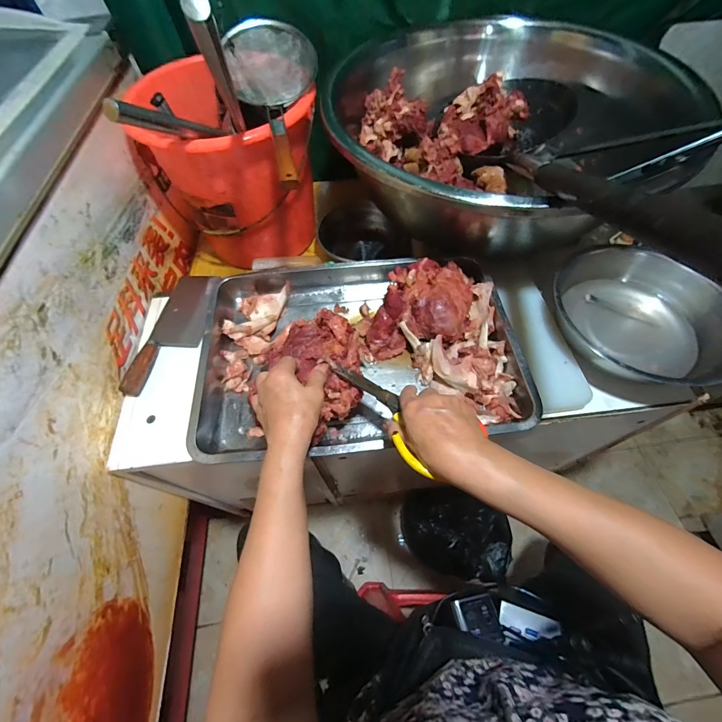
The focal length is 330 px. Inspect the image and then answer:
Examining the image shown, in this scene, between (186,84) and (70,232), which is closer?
(70,232)

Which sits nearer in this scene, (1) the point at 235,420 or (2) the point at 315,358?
(2) the point at 315,358

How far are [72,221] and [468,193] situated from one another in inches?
23.78

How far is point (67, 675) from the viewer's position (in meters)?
0.43

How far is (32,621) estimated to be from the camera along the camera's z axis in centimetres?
39.1

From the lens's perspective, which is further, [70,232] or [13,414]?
[70,232]

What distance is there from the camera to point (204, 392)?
51.5cm

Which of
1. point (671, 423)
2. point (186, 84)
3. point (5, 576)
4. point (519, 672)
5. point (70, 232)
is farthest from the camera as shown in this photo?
point (671, 423)

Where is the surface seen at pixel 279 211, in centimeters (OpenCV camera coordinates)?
(-17.6, -32.6, 72.5)

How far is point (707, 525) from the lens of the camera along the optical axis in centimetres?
103.2

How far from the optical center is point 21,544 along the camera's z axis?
0.39 metres

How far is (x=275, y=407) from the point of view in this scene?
0.38 meters

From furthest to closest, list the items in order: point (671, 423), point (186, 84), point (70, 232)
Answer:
point (671, 423) > point (186, 84) > point (70, 232)

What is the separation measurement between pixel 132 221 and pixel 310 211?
385 millimetres

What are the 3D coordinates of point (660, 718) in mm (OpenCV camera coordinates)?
(201, 240, 224)

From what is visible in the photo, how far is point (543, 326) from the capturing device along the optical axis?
0.59m

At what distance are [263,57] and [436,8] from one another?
1.488 feet

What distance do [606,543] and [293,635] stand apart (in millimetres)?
274

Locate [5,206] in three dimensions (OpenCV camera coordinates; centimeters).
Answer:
(-43.7, -19.0, 40.9)

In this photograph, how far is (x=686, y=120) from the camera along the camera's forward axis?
609mm

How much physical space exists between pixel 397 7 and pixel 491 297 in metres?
0.76

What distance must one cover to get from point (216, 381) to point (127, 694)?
51.8 centimetres

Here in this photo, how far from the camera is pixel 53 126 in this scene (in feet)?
1.62
